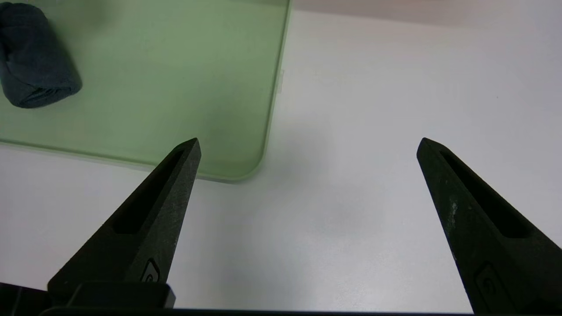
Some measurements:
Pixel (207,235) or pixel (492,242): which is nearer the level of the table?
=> pixel (207,235)
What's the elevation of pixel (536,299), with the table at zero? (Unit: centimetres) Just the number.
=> 23.9
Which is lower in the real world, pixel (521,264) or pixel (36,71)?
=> pixel (36,71)
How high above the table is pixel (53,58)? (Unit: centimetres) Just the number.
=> 3.8
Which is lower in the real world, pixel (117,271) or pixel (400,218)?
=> pixel (400,218)
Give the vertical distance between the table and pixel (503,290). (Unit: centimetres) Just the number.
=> 23.2
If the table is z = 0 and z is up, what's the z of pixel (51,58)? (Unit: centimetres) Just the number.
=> 4.0
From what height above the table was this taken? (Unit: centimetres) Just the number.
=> 30.7
